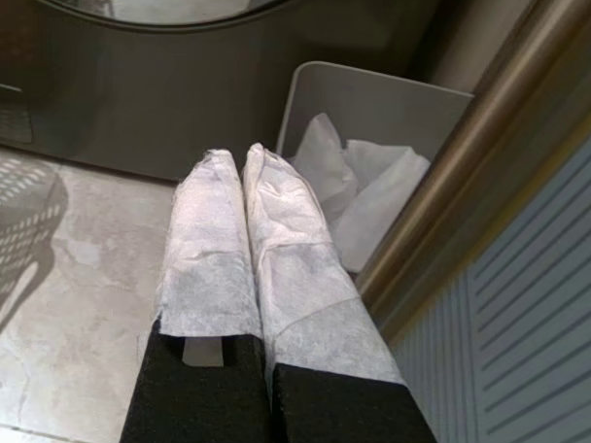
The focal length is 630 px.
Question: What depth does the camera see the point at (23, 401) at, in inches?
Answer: The estimated depth of the point at (23, 401) from the camera is 27.9 in.

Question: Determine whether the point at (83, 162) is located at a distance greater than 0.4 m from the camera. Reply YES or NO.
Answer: YES.

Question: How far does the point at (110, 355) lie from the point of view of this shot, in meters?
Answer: The distance between the lens and the point at (110, 355) is 0.769 m.

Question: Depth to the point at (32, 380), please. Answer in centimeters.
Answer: The distance from the camera to the point at (32, 380) is 72.4 cm.

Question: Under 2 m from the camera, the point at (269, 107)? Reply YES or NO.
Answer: YES.

